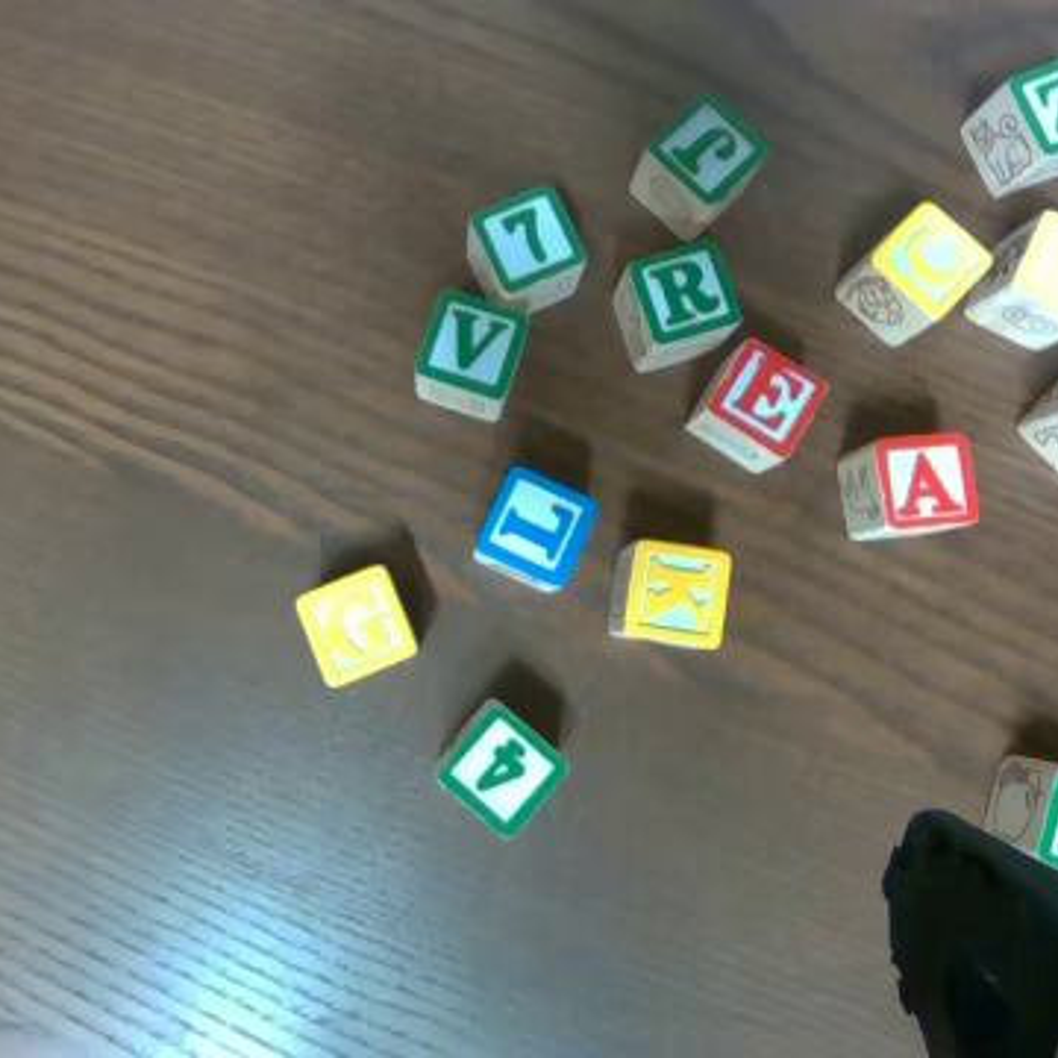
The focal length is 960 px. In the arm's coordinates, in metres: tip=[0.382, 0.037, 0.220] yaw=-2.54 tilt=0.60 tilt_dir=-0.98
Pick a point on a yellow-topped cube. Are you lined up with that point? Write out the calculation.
Yellow-topped cube: at (915, 277)
Spot straight below the gripper: (413, 728)
Offset right in the image: about 0.161 m
Offset up in the image: about 0.144 m
Image right, in the arm's axes = (cos(yaw), sin(yaw)) = (cos(-2.54), sin(-2.54)) = (-0.824, -0.566)
Image up, in the arm's axes = (-sin(yaw), cos(yaw)) = (0.566, -0.824)
Move = offset right * image right + offset up * image up = 0.161 * (-0.824, -0.566) + 0.144 * (0.566, -0.824) = (-0.051, -0.210) m
Goal = tip + move = (0.382, 0.037) + (-0.051, -0.210) = (0.331, -0.173) m
Length of the move = sqrt((-0.051)^2 + (-0.210)^2) = 0.216 m
Lined up (within 0.02 m)? 0.216 >= 0.02, so no
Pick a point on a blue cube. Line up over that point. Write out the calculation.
Blue cube: at (542, 518)
Spot straight below the gripper: (413, 728)
Offset right in the image: about 0.040 m
Offset up in the image: about 0.066 m
Image right, in the arm's axes = (cos(yaw), sin(yaw)) = (cos(-2.54), sin(-2.54)) = (-0.824, -0.566)
Image up, in the arm's axes = (-sin(yaw), cos(yaw)) = (0.566, -0.824)
Move = offset right * image right + offset up * image up = 0.040 * (-0.824, -0.566) + 0.066 * (0.566, -0.824) = (0.004, -0.077) m
Goal = tip + move = (0.382, 0.037) + (0.004, -0.077) = (0.386, -0.040) m
Length of the move = sqrt(0.004^2 + (-0.077)^2) = 0.077 m
Lined up already (within 0.02 m)? 0.077 >= 0.02, so no
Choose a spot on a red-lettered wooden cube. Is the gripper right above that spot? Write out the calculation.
Red-lettered wooden cube: at (756, 409)
Spot straight below the gripper: (413, 728)
Offset right in the image: about 0.108 m
Offset up in the image: about 0.101 m
Image right, in the arm's axes = (cos(yaw), sin(yaw)) = (cos(-2.54), sin(-2.54)) = (-0.824, -0.566)
Image up, in the arm's axes = (-sin(yaw), cos(yaw)) = (0.566, -0.824)
Move = offset right * image right + offset up * image up = 0.108 * (-0.824, -0.566) + 0.101 * (0.566, -0.824) = (-0.032, -0.144) m
Goal = tip + move = (0.382, 0.037) + (-0.032, -0.144) = (0.350, -0.107) m
Length of the move = sqrt((-0.032)^2 + (-0.144)^2) = 0.148 m
Lined up (within 0.02 m)? 0.148 >= 0.02, so no
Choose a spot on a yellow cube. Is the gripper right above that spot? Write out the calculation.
Yellow cube: at (351, 615)
Spot straight below the gripper: (413, 728)
Offset right in the image: about -0.019 m
Offset up in the image: about 0.036 m
Image right, in the arm's axes = (cos(yaw), sin(yaw)) = (cos(-2.54), sin(-2.54)) = (-0.824, -0.566)
Image up, in the arm's axes = (-sin(yaw), cos(yaw)) = (0.566, -0.824)
Move = offset right * image right + offset up * image up = -0.019 * (-0.824, -0.566) + 0.036 * (0.566, -0.824) = (0.036, -0.019) m
Goal = tip + move = (0.382, 0.037) + (0.036, -0.019) = (0.418, 0.018) m
Length of the move = sqrt(0.036^2 + (-0.019)^2) = 0.041 m
Lined up (within 0.02 m)? 0.041 >= 0.02, so no
